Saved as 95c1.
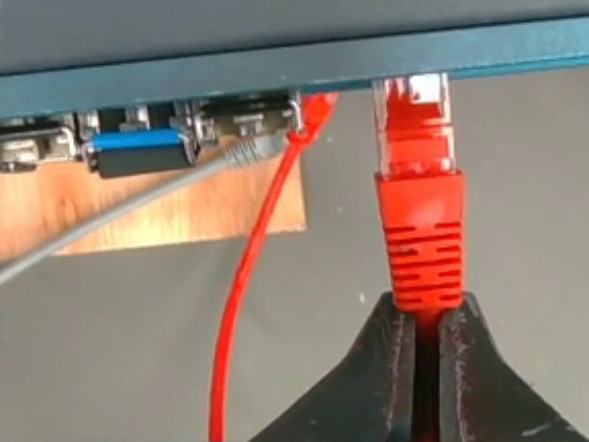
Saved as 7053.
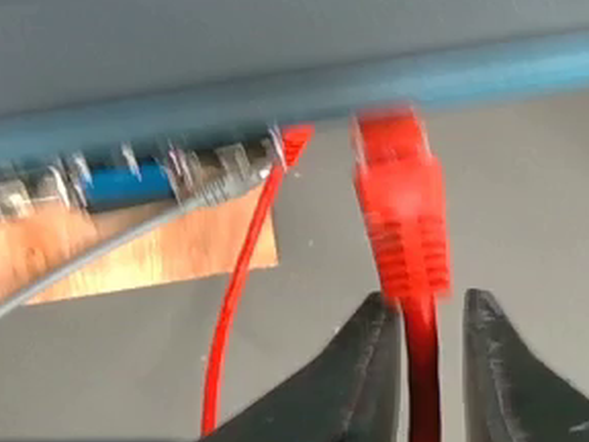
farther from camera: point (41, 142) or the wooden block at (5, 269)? The wooden block at (5, 269) is the farther one.
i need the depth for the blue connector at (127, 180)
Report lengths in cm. That's 11 centimeters.
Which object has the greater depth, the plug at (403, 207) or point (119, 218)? It would be point (119, 218).
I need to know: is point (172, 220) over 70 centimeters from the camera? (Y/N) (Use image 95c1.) N
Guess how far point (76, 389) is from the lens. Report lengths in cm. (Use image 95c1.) 40 centimeters.
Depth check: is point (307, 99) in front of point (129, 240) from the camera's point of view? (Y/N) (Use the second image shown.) Y
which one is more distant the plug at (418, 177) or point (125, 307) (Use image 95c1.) My answer is point (125, 307).
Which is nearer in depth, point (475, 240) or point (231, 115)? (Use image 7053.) Point (231, 115) sits closer.
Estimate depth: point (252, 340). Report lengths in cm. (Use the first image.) Depth: 40 centimeters.
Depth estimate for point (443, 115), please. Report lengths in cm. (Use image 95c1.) Estimated at 12 centimeters.
